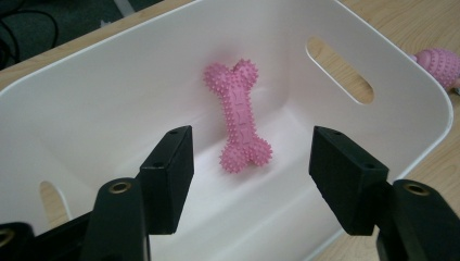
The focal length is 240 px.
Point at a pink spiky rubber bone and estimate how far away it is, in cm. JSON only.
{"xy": [239, 116], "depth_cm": 24.4}
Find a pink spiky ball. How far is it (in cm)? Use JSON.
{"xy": [436, 62], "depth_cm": 28.1}
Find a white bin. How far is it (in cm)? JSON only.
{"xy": [380, 71], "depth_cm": 17.8}
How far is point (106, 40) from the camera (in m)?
0.165
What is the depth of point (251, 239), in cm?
23.9
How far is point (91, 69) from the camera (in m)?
0.175
